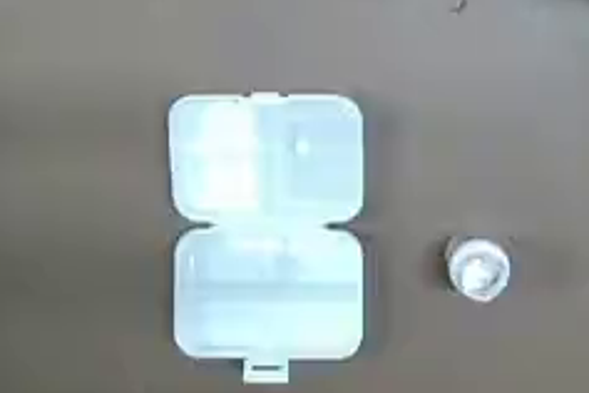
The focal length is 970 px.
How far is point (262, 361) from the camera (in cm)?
55.6
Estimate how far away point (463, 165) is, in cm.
56.9
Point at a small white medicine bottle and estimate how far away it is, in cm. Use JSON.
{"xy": [480, 274], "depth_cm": 53.0}
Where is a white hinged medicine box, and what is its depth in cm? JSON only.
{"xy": [267, 232], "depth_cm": 56.2}
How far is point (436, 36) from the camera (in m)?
0.557
